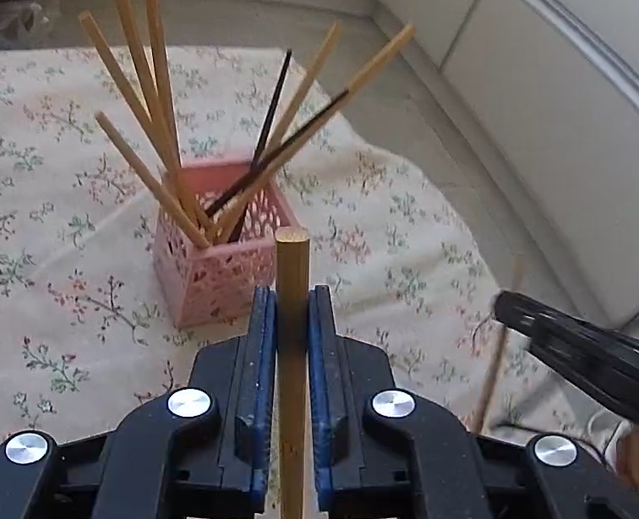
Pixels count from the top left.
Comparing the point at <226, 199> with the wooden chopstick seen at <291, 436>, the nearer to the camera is the wooden chopstick seen at <291, 436>.
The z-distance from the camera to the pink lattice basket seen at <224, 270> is thirteen inches.
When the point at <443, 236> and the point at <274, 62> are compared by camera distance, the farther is the point at <274, 62>.
